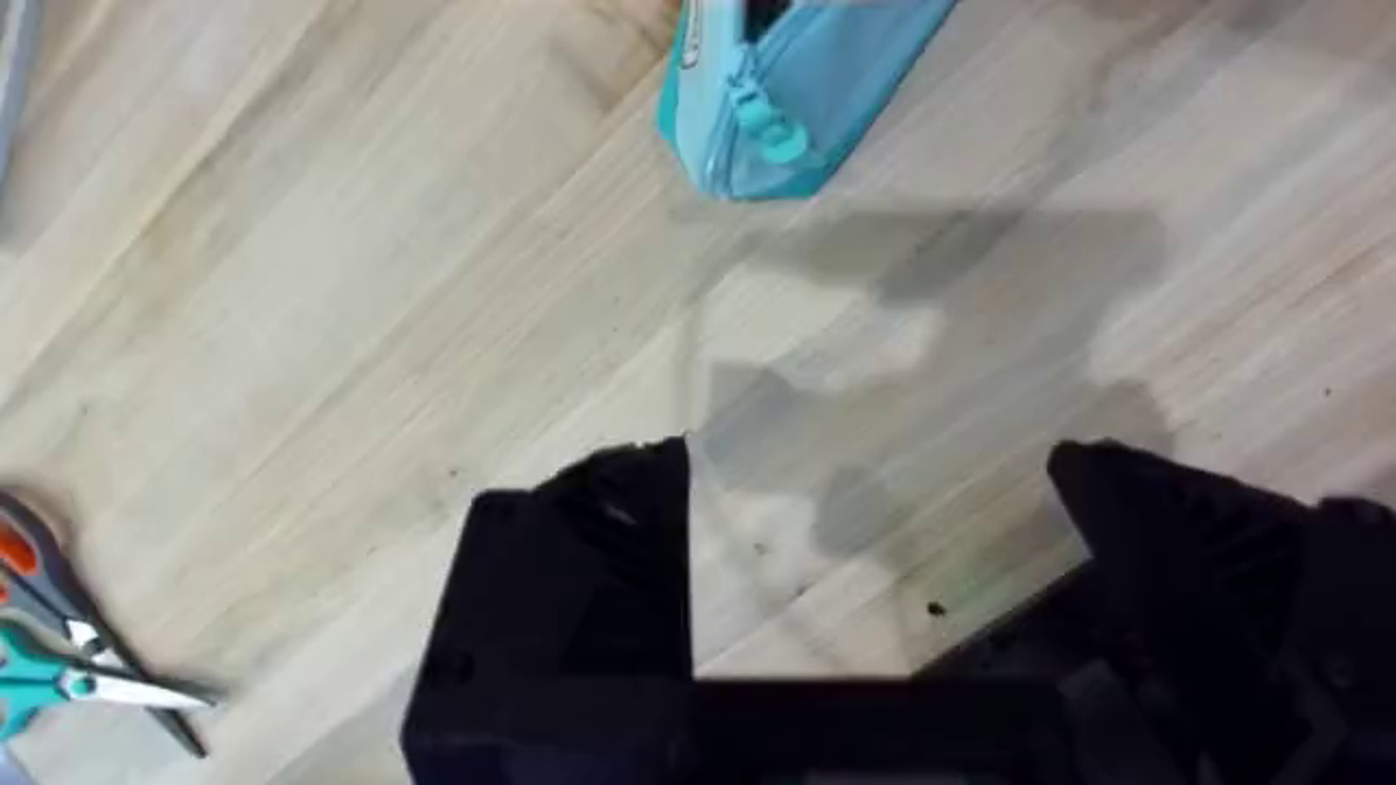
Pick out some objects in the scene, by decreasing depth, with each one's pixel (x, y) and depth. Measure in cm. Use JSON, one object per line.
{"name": "teal scissors", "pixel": [38, 581], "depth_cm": 46.2}
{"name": "blue pencil case", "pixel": [762, 99], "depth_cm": 25.9}

